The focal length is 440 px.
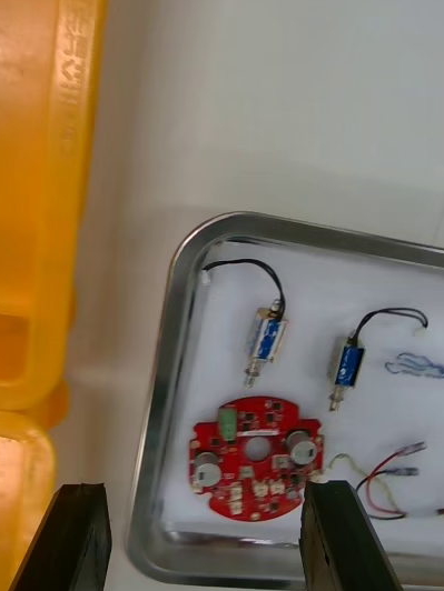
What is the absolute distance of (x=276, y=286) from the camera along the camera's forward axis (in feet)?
0.87

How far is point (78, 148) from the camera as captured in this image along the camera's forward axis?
17.0 cm

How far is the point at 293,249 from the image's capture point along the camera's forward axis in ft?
0.85

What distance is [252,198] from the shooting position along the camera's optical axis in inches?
9.87

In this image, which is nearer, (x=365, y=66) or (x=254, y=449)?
(x=365, y=66)

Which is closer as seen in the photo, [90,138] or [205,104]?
[90,138]

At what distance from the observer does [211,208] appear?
0.25 metres

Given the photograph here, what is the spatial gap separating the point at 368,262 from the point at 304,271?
0.04m

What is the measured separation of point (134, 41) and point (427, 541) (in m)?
0.41

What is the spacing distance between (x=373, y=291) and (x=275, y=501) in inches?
6.20

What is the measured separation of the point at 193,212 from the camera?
24.9 centimetres

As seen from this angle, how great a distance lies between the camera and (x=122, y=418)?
285 millimetres

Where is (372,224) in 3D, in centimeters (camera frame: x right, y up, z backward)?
(9.0, 4.3, -26.5)

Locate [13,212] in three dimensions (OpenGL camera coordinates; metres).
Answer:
(-0.115, 0.046, -0.236)

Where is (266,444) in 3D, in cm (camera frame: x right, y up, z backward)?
(3.0, -10.0, -29.4)

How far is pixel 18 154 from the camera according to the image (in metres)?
0.23

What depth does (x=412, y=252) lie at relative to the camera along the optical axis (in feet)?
0.80

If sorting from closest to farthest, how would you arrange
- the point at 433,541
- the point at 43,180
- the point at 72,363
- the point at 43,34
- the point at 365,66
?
the point at 43,180, the point at 43,34, the point at 365,66, the point at 72,363, the point at 433,541

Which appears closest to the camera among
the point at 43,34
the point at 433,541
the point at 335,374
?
the point at 43,34

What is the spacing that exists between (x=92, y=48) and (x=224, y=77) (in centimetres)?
8.8

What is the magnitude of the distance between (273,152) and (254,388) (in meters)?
0.15

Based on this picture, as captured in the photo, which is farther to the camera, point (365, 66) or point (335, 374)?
point (335, 374)

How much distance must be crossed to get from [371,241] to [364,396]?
117 millimetres
